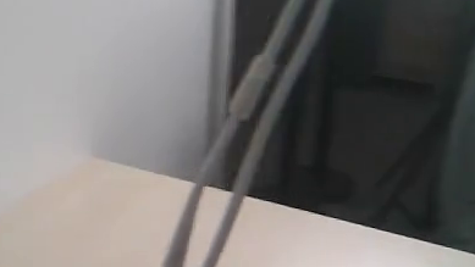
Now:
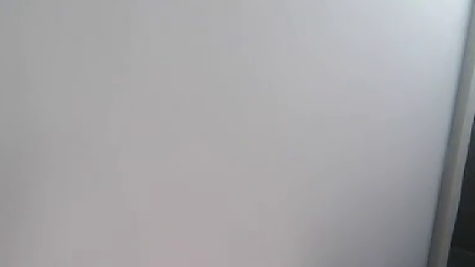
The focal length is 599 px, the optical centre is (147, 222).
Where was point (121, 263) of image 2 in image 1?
out of view
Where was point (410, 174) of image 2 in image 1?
[191, 12]
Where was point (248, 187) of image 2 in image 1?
[17, 22]
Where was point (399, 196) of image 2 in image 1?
[182, 37]
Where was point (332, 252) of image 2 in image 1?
[122, 103]
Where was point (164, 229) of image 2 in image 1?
out of view
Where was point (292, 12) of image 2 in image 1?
out of view
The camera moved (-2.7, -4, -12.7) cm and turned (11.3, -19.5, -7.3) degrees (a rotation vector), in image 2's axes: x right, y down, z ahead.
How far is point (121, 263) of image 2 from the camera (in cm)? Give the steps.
Match in image 1: out of view, so can't triangulate
Estimated depth ≈ 76.9 cm
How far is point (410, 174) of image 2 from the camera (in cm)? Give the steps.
Match in image 1: (191, 12)
Lens distortion: small
With the camera's turn undone = (191, 12) rotated by (-11.3, 19.5, 7.3) degrees = (423, 146)
Disparity in y = 146 − 174 = -28 px
Pixels from centre = 146 − 222 = -76 px
Depth = (focal length × move down − pixels from centre × move ahead) / disparity = (599 × (-4) − (-76) × (-12.7)) / (-28) = (-2396 − 965.2) / (-28) = -3361.2 / (-28) = 120.0 cm
